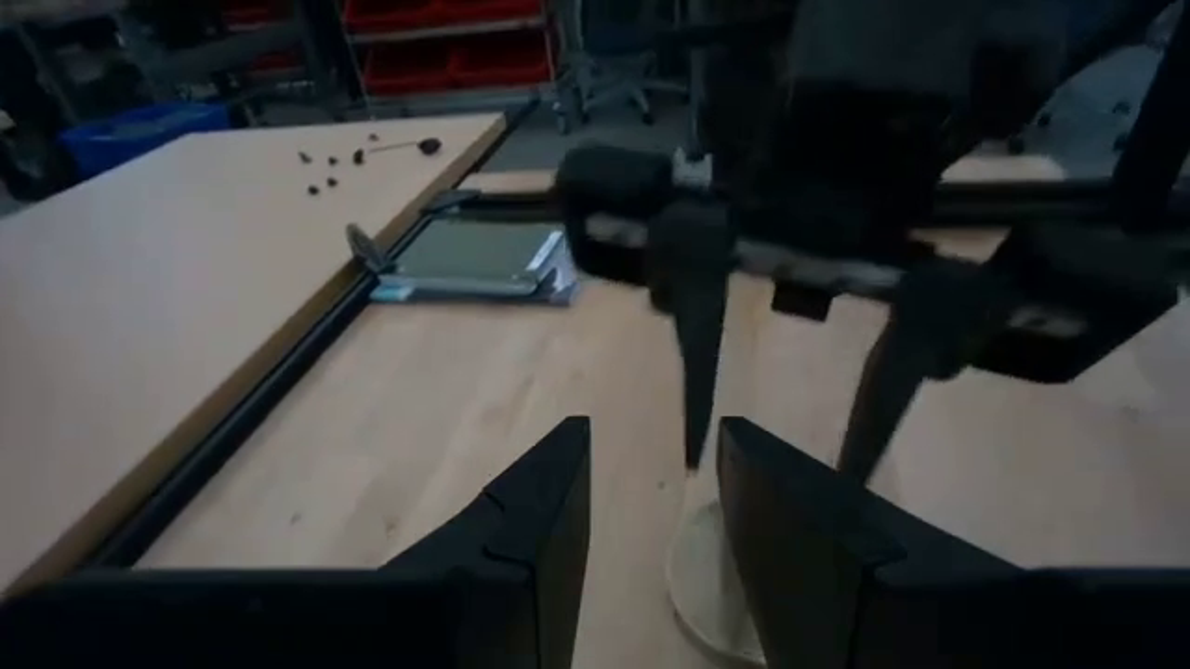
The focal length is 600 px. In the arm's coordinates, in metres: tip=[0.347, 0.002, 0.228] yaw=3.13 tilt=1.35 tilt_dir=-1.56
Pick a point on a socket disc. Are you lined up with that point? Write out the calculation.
Socket disc: at (703, 593)
Where the gripper would land if it went straight down: below the picture
Offset right in the picture ≈ 0.028 m
Offset up in the picture ≈ 0.115 m
Picture right, in the arm's axes = (cos(yaw), sin(yaw)) = (cos(3.13), sin(3.13)) = (-1.000, 0.012)
Picture up, in the arm's axes = (-sin(yaw), cos(yaw)) = (-0.012, -1.000)
Move = offset right × picture right + offset up × picture up = 0.028 × (-1.000, 0.012) + 0.115 × (-0.012, -1.000) = (-0.029, -0.115) m
New position = tip + move = (0.347, 0.002) + (-0.029, -0.115) = (0.318, -0.113) m
Length of the move = √((-0.029)² + (-0.115)²) = 0.119 m
Lined up (within 0.02 m)? 0.119 ≥ 0.02, so no
